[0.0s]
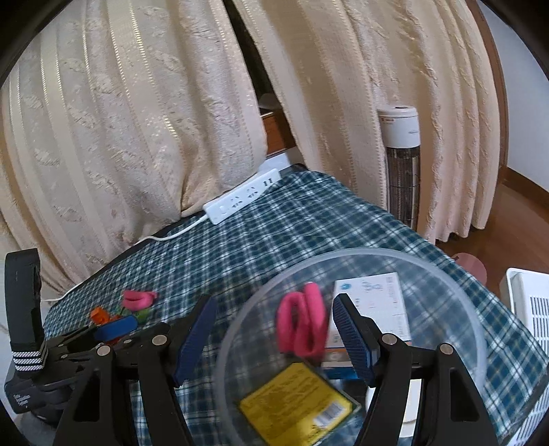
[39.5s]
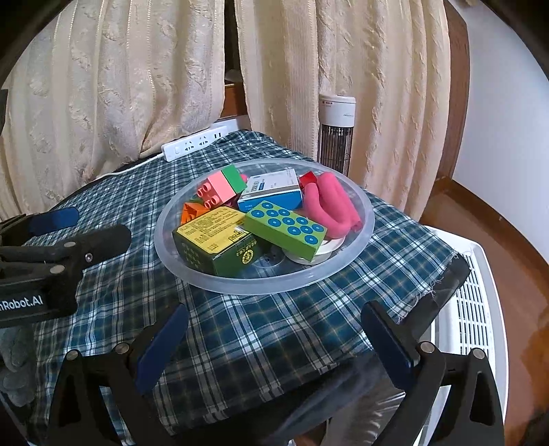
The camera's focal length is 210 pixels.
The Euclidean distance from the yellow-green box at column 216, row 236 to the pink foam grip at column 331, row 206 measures 103 millimeters.
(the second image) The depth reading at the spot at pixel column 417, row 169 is 1010 millimeters.
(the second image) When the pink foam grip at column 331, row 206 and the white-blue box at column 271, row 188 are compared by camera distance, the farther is the white-blue box.
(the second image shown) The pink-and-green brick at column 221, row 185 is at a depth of 206 millimeters.
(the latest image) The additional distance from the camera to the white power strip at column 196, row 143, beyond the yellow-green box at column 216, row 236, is 310 millimeters.
